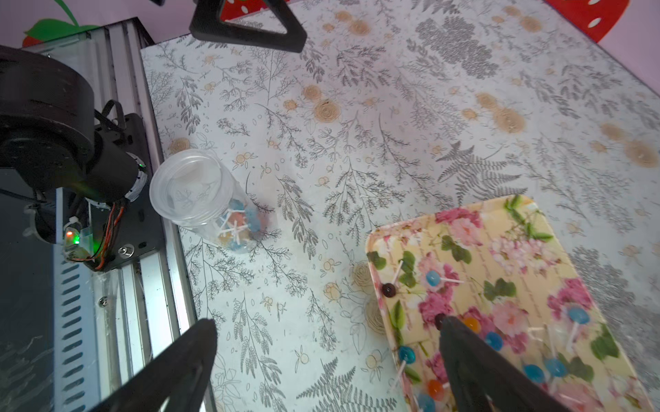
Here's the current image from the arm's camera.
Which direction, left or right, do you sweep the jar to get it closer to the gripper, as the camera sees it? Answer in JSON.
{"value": "right"}

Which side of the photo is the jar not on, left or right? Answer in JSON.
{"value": "right"}

